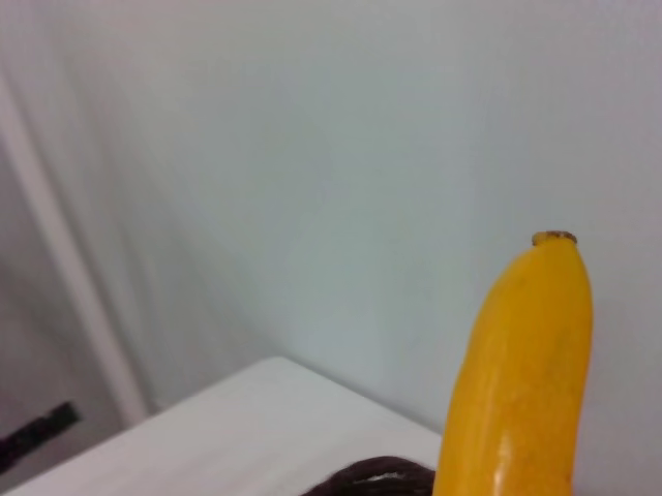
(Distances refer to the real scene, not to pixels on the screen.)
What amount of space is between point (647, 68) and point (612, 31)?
2.2 centimetres

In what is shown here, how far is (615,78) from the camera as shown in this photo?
0.903 ft

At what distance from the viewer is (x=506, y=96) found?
1.054ft

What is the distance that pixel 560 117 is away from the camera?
0.994 feet

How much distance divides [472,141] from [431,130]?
0.100ft

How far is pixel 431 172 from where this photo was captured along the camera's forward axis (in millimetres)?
386

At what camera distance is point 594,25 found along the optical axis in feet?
0.896

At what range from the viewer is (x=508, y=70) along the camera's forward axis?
0.315m

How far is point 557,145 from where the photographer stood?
31.0 centimetres

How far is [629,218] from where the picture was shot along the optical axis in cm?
29.7

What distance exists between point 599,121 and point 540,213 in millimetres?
61

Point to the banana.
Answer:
(522, 373)

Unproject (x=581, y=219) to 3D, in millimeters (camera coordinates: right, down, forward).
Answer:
(122, -15, 317)

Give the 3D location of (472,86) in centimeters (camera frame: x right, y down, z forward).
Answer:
(7.2, -8.7, 33.6)
